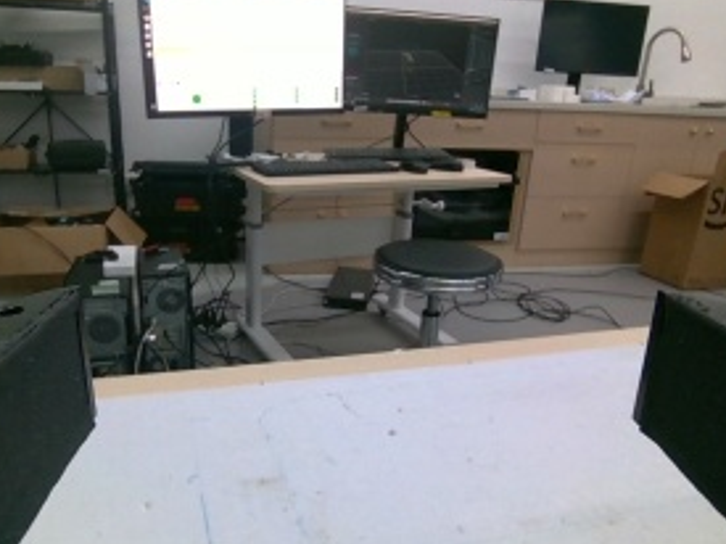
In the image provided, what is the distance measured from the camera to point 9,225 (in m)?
2.357

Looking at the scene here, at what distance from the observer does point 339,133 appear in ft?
8.380

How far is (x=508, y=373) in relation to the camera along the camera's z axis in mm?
544

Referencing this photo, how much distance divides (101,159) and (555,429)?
2759 millimetres

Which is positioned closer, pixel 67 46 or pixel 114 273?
pixel 114 273

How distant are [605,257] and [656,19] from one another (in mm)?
1440

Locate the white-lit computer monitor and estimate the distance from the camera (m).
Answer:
(238, 48), 1.648 m

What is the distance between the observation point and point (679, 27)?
139.39 inches

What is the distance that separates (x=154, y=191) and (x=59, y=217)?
1.504ft

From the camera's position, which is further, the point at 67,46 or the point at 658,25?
the point at 658,25

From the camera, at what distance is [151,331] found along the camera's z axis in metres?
1.619

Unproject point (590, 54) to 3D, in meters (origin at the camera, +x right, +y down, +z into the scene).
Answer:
(1.246, -1.206, 3.312)

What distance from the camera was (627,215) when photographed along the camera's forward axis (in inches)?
127.58

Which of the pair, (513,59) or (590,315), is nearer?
(590,315)

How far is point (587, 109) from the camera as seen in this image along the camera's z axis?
300.3 cm

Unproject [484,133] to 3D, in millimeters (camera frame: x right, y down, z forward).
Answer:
(583, -675, 2872)

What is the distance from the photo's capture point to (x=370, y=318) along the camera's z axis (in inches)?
92.52

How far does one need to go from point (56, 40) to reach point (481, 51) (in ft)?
6.824
